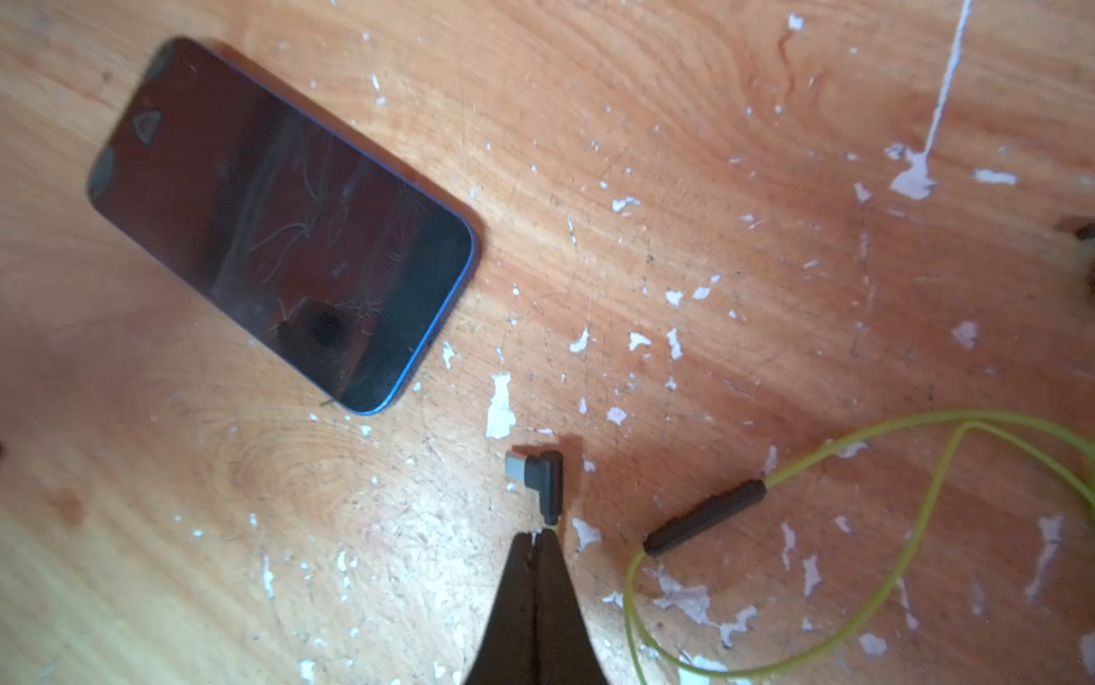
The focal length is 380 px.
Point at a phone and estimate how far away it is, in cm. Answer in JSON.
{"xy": [305, 238], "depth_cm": 13.8}
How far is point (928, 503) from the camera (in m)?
0.11
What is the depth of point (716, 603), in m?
0.11
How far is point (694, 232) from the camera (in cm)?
12.1
